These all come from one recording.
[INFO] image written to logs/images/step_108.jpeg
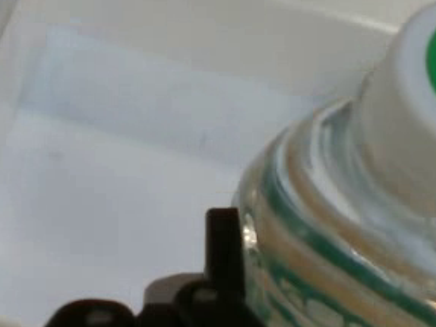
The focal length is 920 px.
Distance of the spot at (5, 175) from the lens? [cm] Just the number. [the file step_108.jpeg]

47

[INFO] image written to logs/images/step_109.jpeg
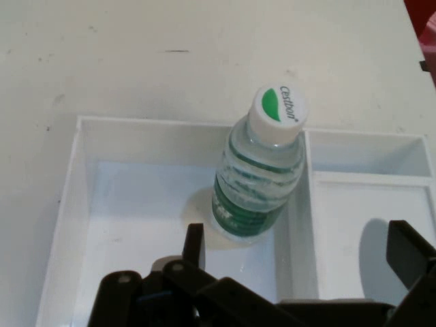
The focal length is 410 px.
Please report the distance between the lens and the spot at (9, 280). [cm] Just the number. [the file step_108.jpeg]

45

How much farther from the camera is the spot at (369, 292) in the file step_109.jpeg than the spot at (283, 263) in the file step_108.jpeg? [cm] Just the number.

14

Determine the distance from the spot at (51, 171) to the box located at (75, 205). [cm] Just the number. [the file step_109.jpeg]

8

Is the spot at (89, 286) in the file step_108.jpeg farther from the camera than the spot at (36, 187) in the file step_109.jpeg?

Yes.

